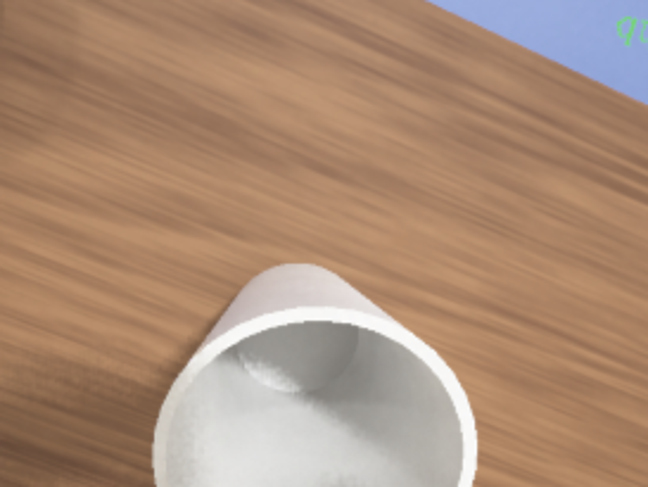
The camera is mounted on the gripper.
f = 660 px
<question>Say the depth of the cup at (312, 440).
A) 64.7 cm
B) 37.8 cm
C) 22.0 cm</question>
<answer>C) 22.0 cm</answer>
<question>Compute the depth of the spot at (36, 450) in camera coordinates.
A) 49.4 cm
B) 96.4 cm
C) 25.3 cm</question>
<answer>C) 25.3 cm</answer>
<question>What's the distance to the spot at (79, 340) from the camera position?
A) 54.6 cm
B) 24.7 cm
C) 36.7 cm</question>
<answer>B) 24.7 cm</answer>
<question>What is the distance between the camera and the spot at (409, 407)?
A) 38.5 cm
B) 9.5 cm
C) 77.3 cm
D) 19.1 cm</question>
<answer>D) 19.1 cm</answer>
<question>Estimate depth: the spot at (172, 378).
A) 25.3 cm
B) 12.1 cm</question>
<answer>A) 25.3 cm</answer>
<question>Give the 3D distance separating the spot at (409, 407) and the spot at (390, 186).
A) 6.0 cm
B) 8.7 cm</question>
<answer>B) 8.7 cm</answer>
<question>what is distance of the spot at (390, 186) to the camera
A) 13.2 cm
B) 24.8 cm</question>
<answer>B) 24.8 cm</answer>
